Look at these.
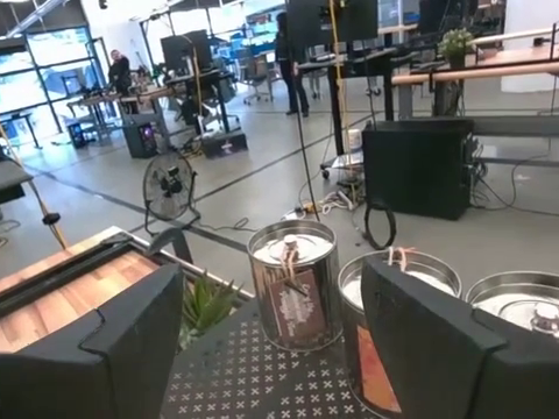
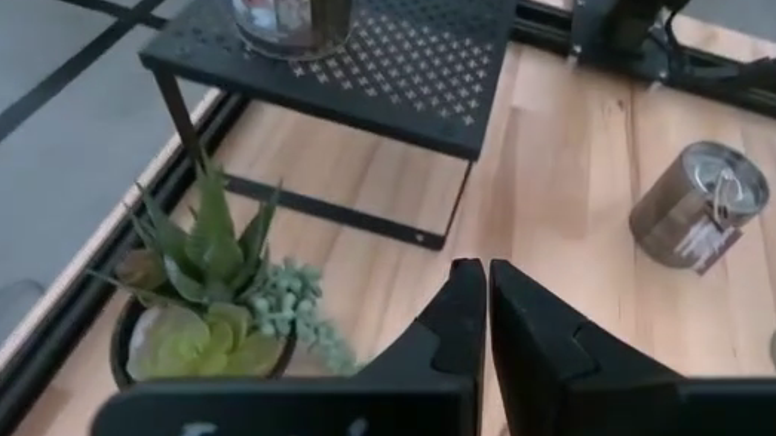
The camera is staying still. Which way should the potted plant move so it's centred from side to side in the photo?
right
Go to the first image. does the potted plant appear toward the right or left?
right
